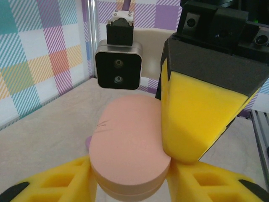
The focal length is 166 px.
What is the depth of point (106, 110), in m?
0.09
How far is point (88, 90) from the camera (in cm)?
72.8
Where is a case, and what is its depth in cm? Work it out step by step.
Pixel: (130, 147)
Edge pixels: (90, 156), (161, 143)
Apparent size = √((161 - 90)² + (156 - 143)²) = 72 px
Physical size ≈ 3.3 cm
Depth = focal length · physical size / apparent size = 166 · 3.3 / 72 = 7.6 cm
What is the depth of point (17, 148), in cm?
43.9
